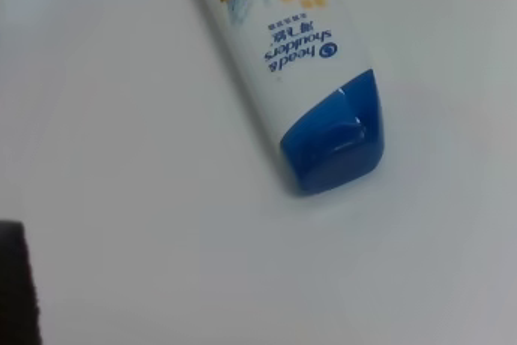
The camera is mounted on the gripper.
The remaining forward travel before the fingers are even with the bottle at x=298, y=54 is 27.5 centimetres.
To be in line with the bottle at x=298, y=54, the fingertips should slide 3.6 centimetres left.
